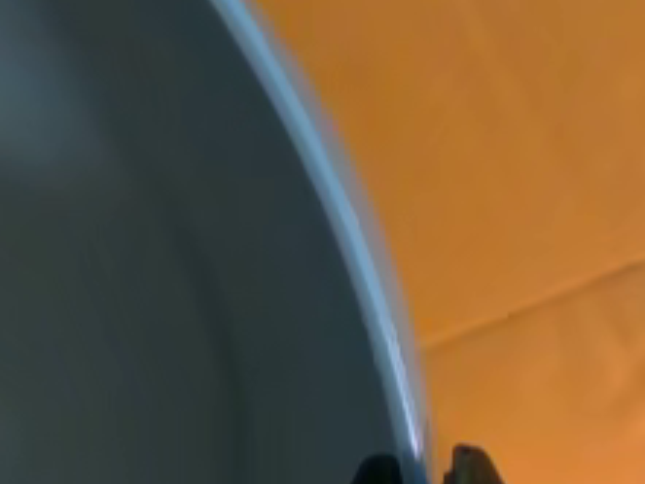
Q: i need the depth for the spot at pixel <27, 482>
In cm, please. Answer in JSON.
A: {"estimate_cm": 14.8}
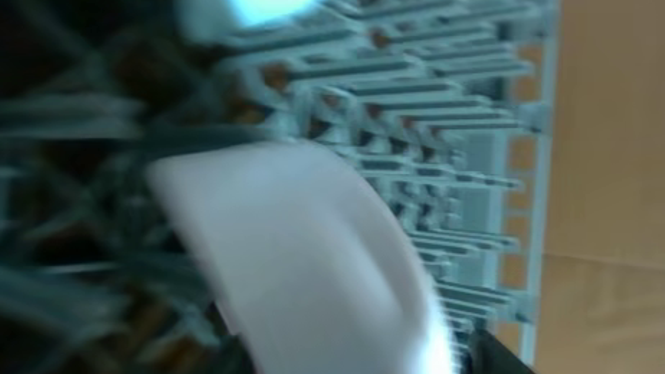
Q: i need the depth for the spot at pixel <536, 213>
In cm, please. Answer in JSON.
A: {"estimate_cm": 45.3}
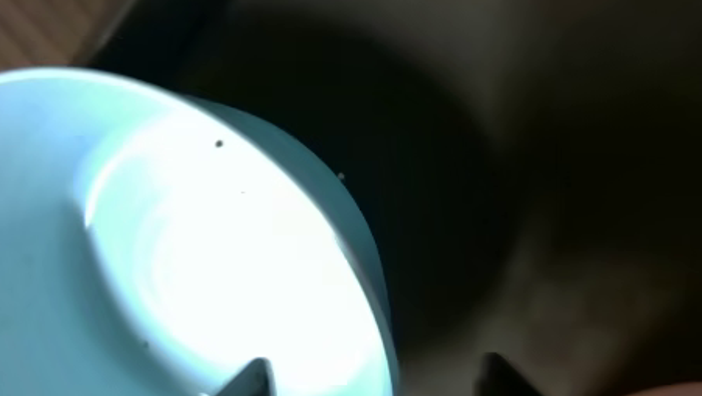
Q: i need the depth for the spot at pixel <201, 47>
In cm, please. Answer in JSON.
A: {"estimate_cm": 12.8}
